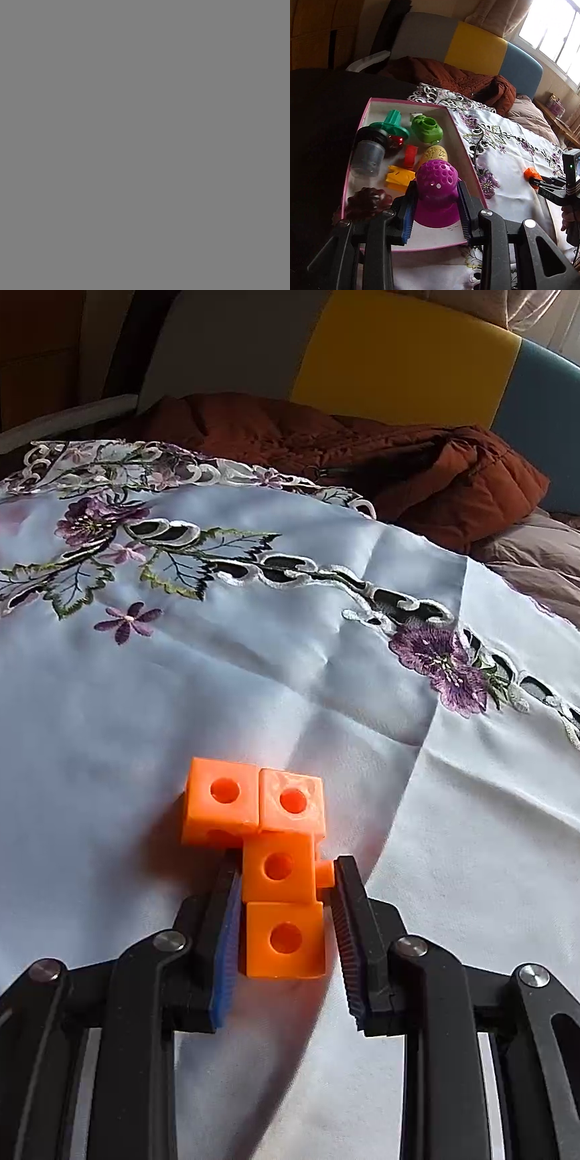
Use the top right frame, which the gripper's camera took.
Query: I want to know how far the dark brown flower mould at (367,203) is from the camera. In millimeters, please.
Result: approx. 117mm
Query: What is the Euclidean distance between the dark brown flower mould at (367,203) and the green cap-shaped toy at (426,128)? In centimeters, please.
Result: approx. 17.5cm
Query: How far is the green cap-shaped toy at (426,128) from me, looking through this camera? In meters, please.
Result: approx. 0.265m
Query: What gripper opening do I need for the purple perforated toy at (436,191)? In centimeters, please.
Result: approx. 2.8cm
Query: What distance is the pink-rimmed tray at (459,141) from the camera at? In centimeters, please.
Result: approx. 28.8cm
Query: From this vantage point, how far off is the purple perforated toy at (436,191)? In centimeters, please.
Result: approx. 9.3cm
